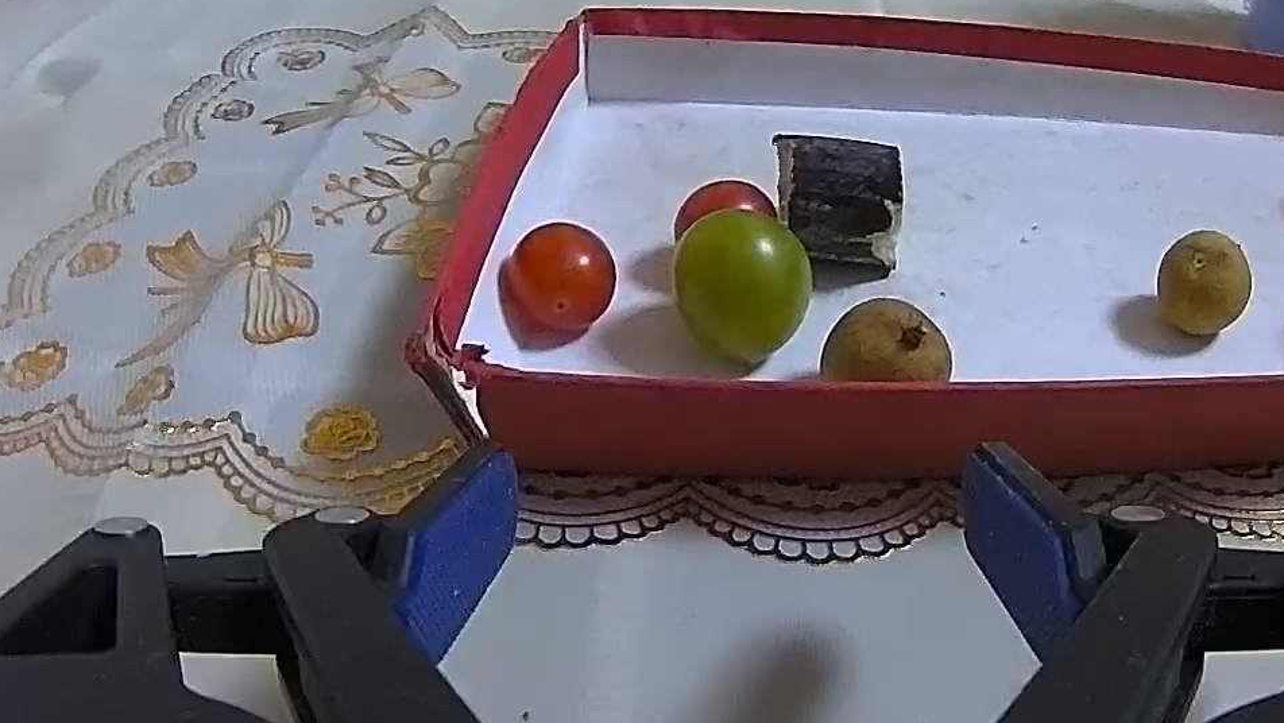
- How wide is the small red tomato near <560, 275> from the gripper's point of view (inches)?
- 1.1 inches.
- Could you tell me whether the green tomato near <739, 263> would fit into a gap 3 inches wide?
- Yes.
- What distance separates the small red tomato near <560, 275> from the camera (inches)?
- 9.5 inches.
